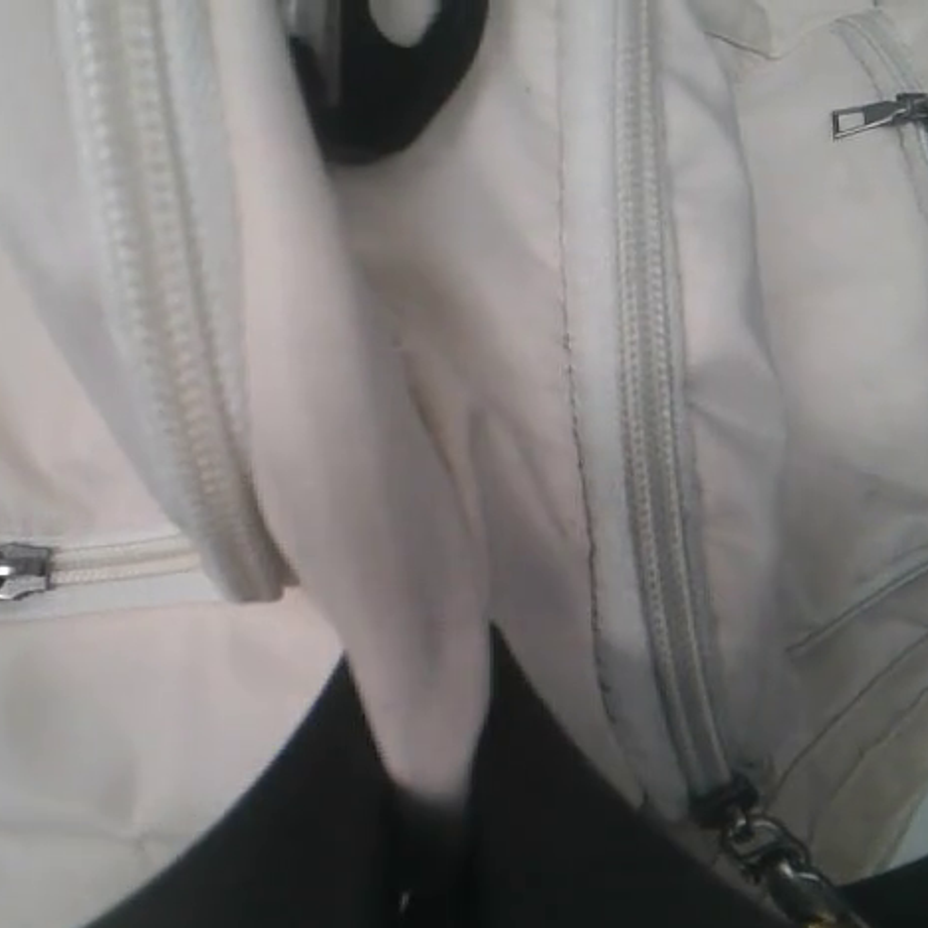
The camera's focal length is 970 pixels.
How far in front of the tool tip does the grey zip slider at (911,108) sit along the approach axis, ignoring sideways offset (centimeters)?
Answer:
26.9 centimeters
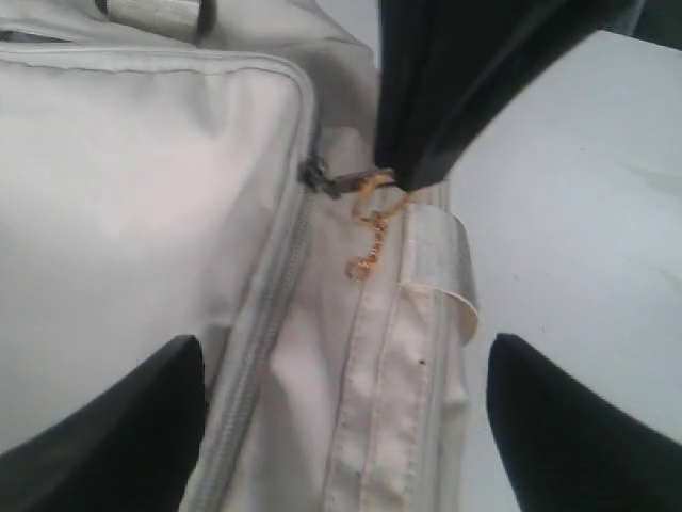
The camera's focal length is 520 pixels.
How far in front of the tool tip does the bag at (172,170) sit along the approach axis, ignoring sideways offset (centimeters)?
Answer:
12.9 centimeters
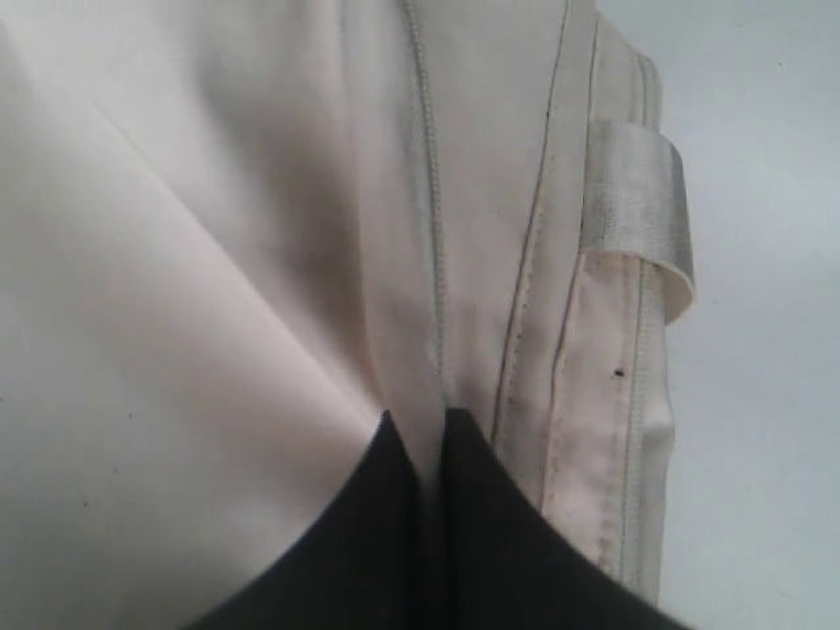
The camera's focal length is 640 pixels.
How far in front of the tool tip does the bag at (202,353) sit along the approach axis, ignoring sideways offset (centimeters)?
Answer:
10.7 centimeters
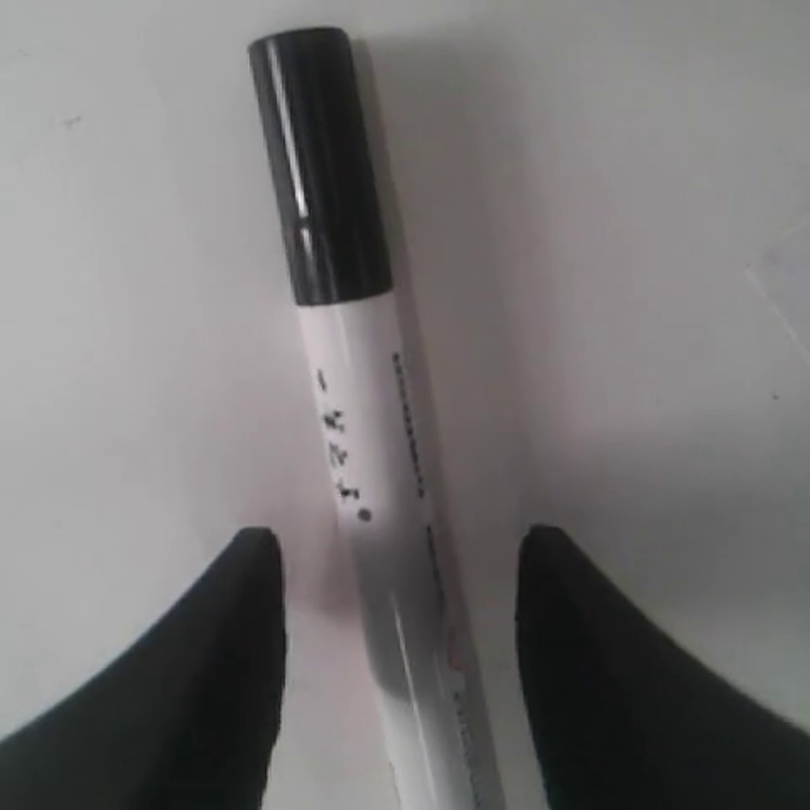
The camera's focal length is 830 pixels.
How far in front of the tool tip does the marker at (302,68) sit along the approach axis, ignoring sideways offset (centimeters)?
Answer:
1.1 centimeters
